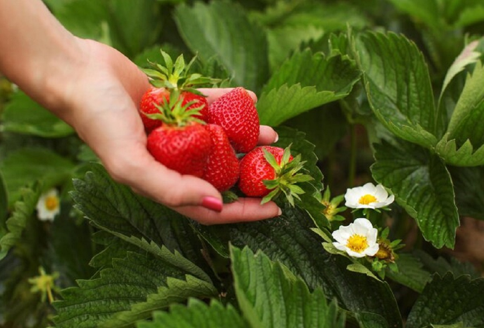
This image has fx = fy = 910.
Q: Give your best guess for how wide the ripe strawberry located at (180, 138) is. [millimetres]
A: 31 mm.
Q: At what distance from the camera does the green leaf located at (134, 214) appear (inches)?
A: 21.7 in.
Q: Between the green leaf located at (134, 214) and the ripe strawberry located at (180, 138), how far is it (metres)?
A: 0.111 m.
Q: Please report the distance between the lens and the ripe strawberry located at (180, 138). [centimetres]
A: 45.6 cm.
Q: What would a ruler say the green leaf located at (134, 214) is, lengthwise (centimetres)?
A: 9.4 cm.
